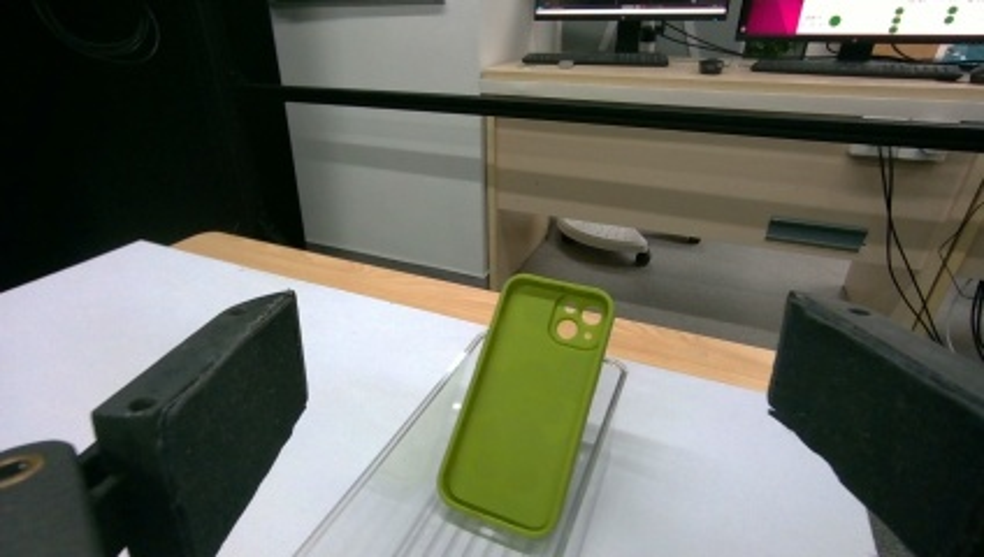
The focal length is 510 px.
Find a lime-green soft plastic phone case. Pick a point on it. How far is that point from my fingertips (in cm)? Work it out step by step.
Where the fingertips would meet: pixel (530, 307), depth: about 11.2 cm
Lime-green soft plastic phone case: pixel (507, 469), depth: about 29.8 cm
Forward = object depth - fingertip depth = 29.8 - 11.2 = 18.6 cm
Right of the fingertips: about 0.1 cm
Down from the fingertips: about 10.7 cm
Distance = sqrt(forward^2 + right^2 + down^2) = sqrt(18.6^2 + 0.1^2 + 10.7^2) = 21.5 cm
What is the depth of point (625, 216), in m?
1.47
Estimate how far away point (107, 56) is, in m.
1.28
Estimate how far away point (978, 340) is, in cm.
133.7
